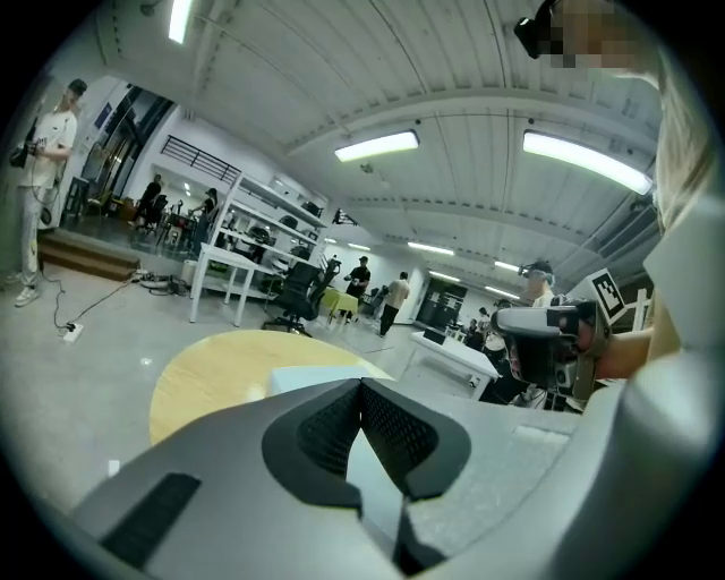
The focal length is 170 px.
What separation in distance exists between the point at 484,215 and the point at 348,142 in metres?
2.49

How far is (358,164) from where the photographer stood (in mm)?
2610

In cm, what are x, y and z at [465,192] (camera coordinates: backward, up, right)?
(-224.3, 158.7, 163.9)

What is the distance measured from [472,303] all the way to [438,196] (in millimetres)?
3795

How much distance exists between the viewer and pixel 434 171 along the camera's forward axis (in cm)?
212.6

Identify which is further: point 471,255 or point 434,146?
point 471,255

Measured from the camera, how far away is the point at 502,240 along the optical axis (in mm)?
2942

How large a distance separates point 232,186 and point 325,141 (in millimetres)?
1616

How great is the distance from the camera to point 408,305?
518.6 centimetres

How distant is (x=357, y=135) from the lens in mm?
1921

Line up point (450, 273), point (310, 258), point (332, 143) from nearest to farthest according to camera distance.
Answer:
point (332, 143)
point (310, 258)
point (450, 273)

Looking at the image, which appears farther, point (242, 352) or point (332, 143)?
point (332, 143)

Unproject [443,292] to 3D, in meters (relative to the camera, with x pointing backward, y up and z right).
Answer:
(-5.221, -0.024, 2.654)

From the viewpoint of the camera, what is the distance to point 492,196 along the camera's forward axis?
2025 mm

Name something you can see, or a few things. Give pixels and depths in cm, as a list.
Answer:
- folder (317, 376): 30.9 cm

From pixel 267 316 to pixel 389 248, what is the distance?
4008 millimetres

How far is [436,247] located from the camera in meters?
4.00

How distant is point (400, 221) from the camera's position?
4.22 m
